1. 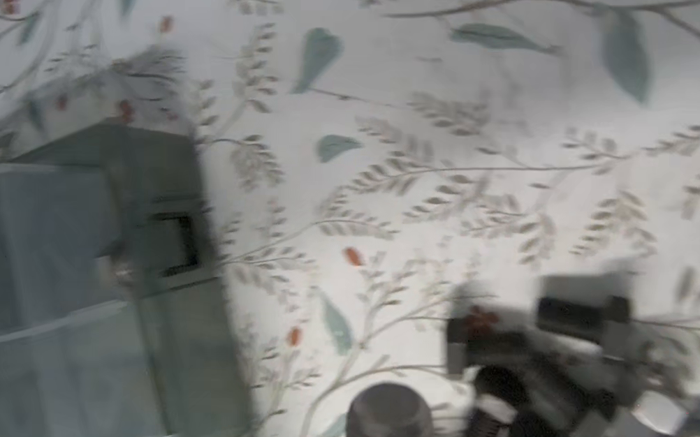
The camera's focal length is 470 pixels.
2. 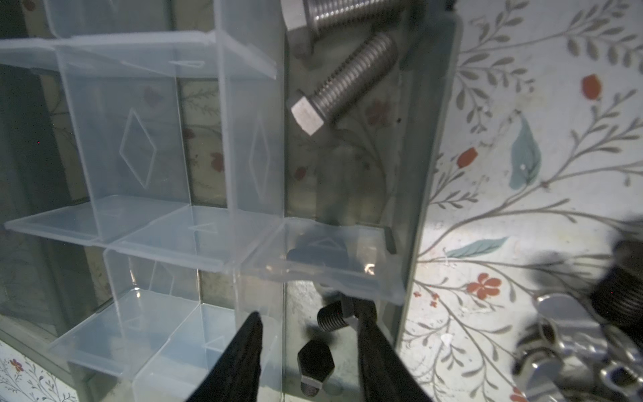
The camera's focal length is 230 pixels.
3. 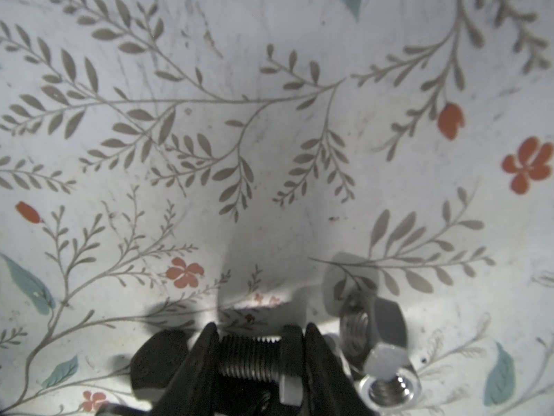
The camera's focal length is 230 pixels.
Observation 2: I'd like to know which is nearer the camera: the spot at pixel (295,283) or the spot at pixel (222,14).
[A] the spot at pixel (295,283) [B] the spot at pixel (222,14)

[B] the spot at pixel (222,14)

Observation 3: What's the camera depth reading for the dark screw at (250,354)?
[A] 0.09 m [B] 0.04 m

[A] 0.09 m

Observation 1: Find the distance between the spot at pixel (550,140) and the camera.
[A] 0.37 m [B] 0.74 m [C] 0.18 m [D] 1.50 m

[C] 0.18 m

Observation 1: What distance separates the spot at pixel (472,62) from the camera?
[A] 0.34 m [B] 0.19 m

[B] 0.19 m

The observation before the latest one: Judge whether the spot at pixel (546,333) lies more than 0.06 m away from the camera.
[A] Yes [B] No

[A] Yes

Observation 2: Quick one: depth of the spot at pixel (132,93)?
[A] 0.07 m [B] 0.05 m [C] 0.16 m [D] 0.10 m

[D] 0.10 m

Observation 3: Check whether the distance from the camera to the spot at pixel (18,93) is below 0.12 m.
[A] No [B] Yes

[B] Yes

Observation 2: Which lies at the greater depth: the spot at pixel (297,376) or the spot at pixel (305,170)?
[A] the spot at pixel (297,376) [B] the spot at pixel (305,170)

[A] the spot at pixel (297,376)

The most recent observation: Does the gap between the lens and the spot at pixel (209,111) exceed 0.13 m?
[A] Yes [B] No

[B] No

